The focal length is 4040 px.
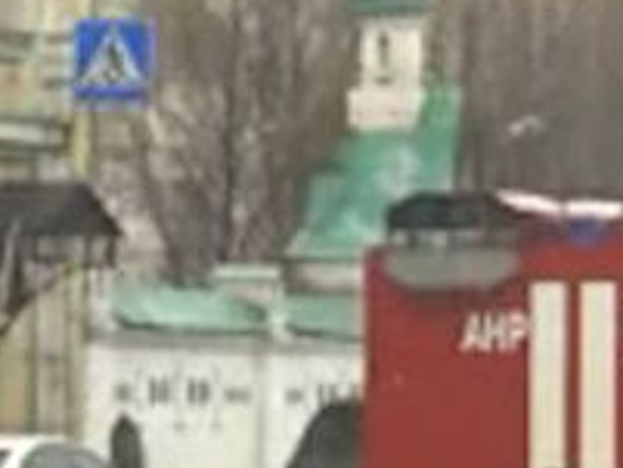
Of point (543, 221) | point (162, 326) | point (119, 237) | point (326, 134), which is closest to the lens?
point (119, 237)

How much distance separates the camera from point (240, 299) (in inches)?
1539

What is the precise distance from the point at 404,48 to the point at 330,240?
9.80 ft

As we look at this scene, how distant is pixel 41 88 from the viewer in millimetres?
36036

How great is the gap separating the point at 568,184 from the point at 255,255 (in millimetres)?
4608

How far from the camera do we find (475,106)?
1989 inches

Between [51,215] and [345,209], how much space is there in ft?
75.7

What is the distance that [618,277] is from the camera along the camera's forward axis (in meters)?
22.7

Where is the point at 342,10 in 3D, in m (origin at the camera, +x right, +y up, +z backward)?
(0.38, 2.72, -49.43)

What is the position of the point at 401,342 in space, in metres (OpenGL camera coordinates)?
(0.51, -0.62, -23.16)

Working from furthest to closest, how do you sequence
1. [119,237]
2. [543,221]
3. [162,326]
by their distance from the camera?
1. [162,326]
2. [543,221]
3. [119,237]

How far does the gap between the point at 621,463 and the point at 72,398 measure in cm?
1318

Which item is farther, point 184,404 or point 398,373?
point 184,404

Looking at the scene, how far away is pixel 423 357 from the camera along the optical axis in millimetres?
23116

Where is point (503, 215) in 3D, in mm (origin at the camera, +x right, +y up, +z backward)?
(1093, 105, -23062)

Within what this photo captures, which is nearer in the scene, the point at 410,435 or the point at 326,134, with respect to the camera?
the point at 410,435

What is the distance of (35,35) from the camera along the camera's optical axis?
35921 millimetres

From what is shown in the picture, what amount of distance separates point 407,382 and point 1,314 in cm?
573

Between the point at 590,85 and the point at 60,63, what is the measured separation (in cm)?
1679

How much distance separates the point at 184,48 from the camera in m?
50.2

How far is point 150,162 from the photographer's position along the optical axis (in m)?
52.1

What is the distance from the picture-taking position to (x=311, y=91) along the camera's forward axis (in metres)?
49.9

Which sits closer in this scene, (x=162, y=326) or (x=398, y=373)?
(x=398, y=373)
